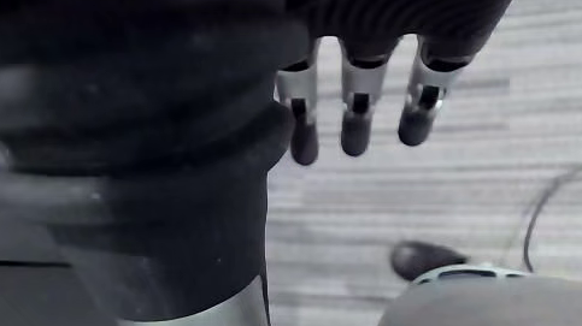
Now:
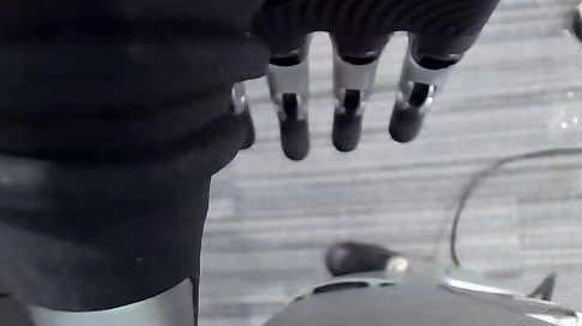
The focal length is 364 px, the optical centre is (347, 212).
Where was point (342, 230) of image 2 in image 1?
[409, 229]
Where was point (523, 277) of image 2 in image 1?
out of view
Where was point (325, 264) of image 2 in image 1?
[390, 262]
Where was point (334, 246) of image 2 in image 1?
[399, 244]
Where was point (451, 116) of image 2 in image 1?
[536, 117]
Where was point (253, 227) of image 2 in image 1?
[320, 220]
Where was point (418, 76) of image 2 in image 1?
moved
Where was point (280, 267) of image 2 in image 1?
[344, 261]
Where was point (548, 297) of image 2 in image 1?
out of view
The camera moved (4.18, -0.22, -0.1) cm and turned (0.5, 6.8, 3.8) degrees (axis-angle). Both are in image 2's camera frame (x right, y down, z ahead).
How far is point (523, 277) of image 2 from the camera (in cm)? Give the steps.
Same point in image 1: out of view, so can't triangulate
Depth ≈ 57.0 cm
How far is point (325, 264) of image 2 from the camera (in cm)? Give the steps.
Same point in image 1: (390, 262)
Lens distortion: small
Without the rotation = (390, 262) rotated by (-0.5, -6.8, -3.8) degrees = (350, 263)
Shift in x = 350 - 325 = 25 px
Pixels from centre = 350 - 347 = 3 px
Depth = (focal length × move right - pixels from centre × move ahead) / shift = (364 × 4.18 - 3 × (-0.1)) / 25 = (1521.52 - (-0.3)) / 25 = 1521.82 / 25 = 60.9 cm
